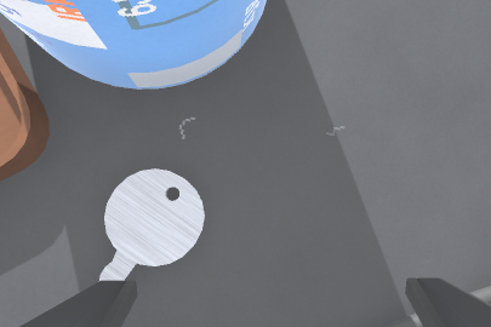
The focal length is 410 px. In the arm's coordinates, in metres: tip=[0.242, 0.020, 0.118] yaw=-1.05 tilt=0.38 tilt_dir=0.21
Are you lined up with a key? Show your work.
Key: pixel (150, 222)
Going straight down, the gripper lands at: (261, 268)
Gap right in the picture ~ -0.031 m
Gap up in the picture ~ 0.014 m
Picture right, in the arm's axes = (cos(yaw), sin(yaw)) = (cos(-1.05), sin(-1.05)) = (0.498, -0.867)
Picture up, in the arm's axes = (-sin(yaw), cos(yaw)) = (0.867, 0.498)
Move = gap right * picture right + gap up * picture up = -0.031 * (0.498, -0.867) + 0.014 * (0.867, 0.498) = (-0.003, 0.034) m
Goal = tip + move = (0.242, 0.020) + (-0.003, 0.034) = (0.239, 0.054) m
Distance to move = sqrt((-0.003)**2 + 0.034**2) = 0.034 m
Lined up (within 0.02 m)? 0.034 >= 0.02, so no
